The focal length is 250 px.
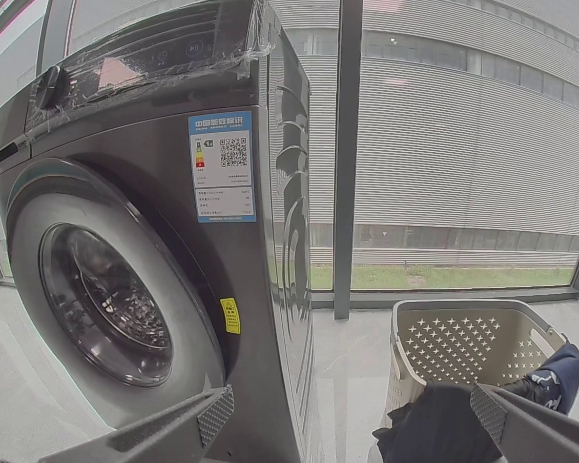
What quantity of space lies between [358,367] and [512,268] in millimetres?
986

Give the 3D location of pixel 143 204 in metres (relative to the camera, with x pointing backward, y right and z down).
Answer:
(-0.270, -0.161, -0.032)

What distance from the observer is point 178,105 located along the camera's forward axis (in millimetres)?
241

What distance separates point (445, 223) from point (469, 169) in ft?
0.85

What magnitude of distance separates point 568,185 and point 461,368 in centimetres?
114.9

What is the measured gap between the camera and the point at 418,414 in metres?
0.29

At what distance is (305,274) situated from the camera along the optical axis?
556 mm

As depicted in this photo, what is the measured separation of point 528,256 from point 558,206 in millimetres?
314

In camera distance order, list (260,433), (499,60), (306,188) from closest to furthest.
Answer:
(260,433), (306,188), (499,60)

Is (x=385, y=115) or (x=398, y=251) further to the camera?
(x=398, y=251)

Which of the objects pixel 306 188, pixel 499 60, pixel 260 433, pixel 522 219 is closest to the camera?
pixel 260 433

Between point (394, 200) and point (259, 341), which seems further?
point (394, 200)

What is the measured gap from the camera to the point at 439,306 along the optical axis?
50.5cm

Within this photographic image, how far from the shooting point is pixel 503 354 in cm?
47.1

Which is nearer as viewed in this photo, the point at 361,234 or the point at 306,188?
the point at 306,188

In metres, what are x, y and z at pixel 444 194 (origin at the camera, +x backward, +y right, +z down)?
(-0.945, 0.645, -0.171)

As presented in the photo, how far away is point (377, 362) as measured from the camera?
2.487 ft

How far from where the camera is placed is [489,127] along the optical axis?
0.82m

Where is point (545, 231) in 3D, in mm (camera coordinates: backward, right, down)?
(-888, 1283, -41)

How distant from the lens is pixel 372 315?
3.354 feet

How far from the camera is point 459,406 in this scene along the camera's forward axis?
27.4 cm

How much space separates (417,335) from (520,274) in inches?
39.63

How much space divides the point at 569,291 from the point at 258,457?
5.780ft
